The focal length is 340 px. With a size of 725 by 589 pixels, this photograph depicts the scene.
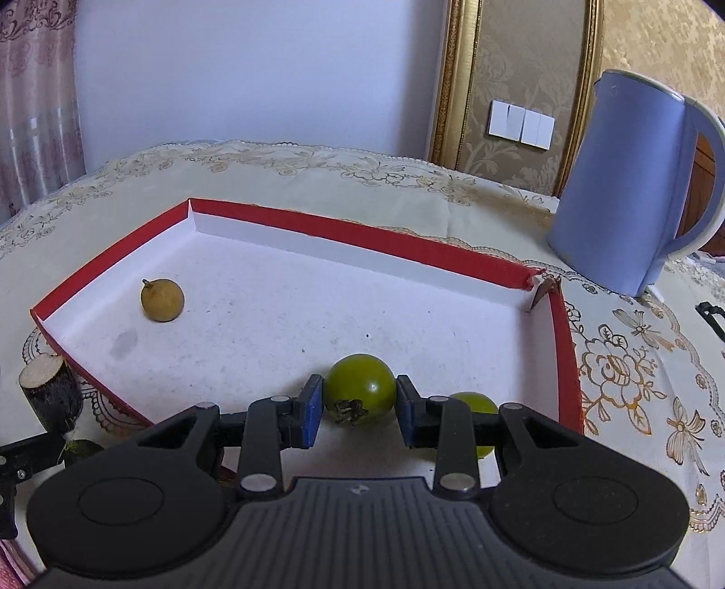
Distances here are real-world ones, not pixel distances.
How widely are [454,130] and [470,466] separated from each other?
788 mm

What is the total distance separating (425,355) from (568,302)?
0.520 ft

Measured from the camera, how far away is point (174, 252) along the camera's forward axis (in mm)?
261

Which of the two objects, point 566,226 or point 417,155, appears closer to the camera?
point 566,226

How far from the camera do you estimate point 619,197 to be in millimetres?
243

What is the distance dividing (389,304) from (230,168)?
0.37 m

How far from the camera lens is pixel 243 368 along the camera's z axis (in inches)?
6.92

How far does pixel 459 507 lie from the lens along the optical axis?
49mm

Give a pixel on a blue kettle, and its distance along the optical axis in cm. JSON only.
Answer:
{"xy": [634, 181], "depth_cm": 22.6}

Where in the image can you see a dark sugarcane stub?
[48, 392]

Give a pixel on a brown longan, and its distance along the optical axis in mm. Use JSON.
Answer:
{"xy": [162, 300], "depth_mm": 184}

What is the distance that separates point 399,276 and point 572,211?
0.22 metres

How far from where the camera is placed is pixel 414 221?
34.6 centimetres

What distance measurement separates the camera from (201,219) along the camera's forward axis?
0.28 meters

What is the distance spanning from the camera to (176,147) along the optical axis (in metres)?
0.58

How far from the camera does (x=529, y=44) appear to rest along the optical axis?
54.0 centimetres

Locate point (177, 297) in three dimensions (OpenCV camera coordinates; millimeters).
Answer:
(-114, -4, 190)

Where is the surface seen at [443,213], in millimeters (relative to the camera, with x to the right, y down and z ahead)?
(94, -102, 368)

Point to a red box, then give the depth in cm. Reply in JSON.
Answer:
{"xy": [363, 234], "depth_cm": 24.7}

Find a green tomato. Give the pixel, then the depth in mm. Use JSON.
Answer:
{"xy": [360, 388], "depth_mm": 124}

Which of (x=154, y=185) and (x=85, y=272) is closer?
(x=85, y=272)

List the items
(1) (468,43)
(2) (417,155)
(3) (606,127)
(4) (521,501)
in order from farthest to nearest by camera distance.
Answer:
(2) (417,155), (1) (468,43), (3) (606,127), (4) (521,501)
